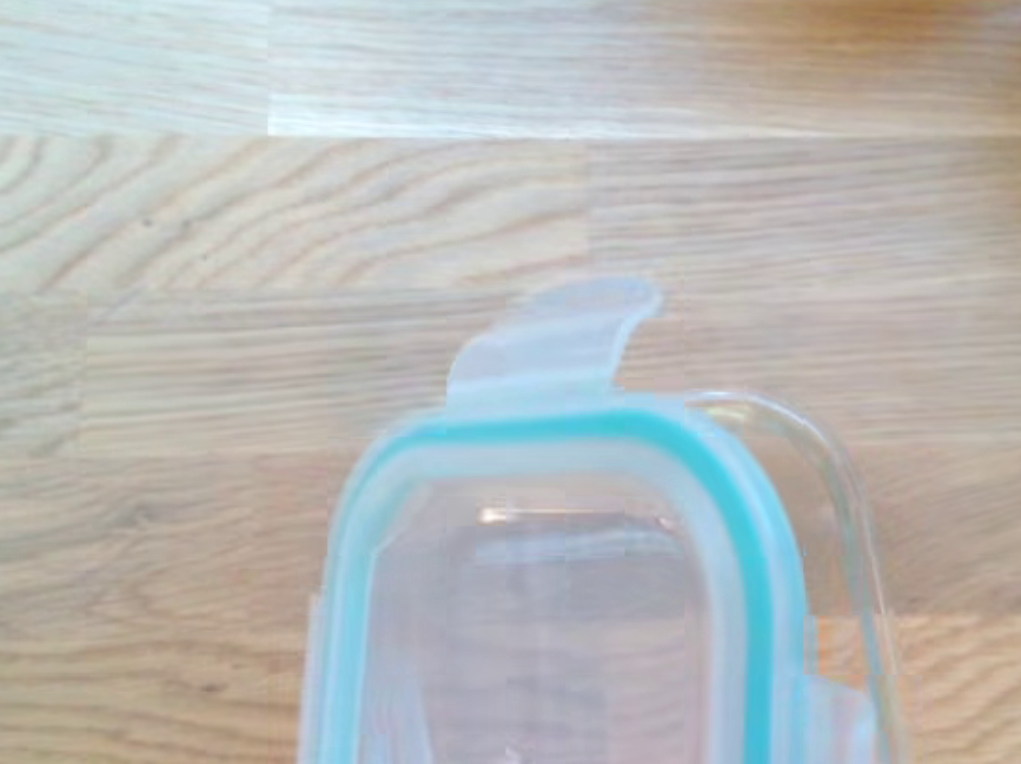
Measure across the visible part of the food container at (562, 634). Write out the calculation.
Real span ≈ 16.0 cm
Opposite edges: (328, 566), (876, 566)
Span in pixels = 876 − 328 = 548 px
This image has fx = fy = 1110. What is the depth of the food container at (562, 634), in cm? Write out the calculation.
Distance = focal length × real span / span in pixels = 1110 × 16.0 / 548 = 32.4 cm
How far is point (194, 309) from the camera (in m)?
0.34
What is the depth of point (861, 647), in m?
0.32
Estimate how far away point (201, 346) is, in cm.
33.3
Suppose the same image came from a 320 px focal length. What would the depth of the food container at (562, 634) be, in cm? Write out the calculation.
Distance = focal length × real span / span in pixels = 320 × 16.0 / 548 = 9.3 cm
